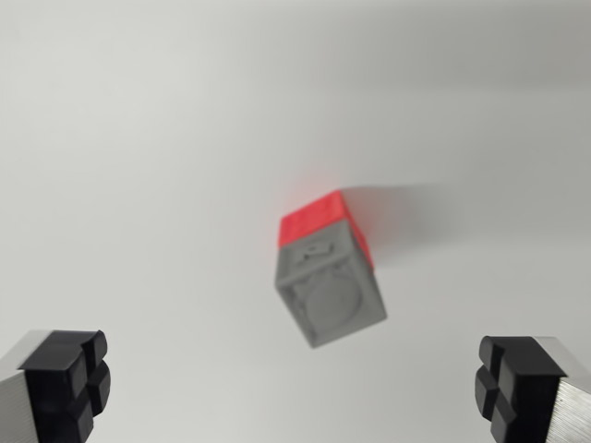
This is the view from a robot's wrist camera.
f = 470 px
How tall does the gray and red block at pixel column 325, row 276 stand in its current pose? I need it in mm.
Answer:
103 millimetres
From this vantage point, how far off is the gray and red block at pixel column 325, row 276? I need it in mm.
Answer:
288 millimetres
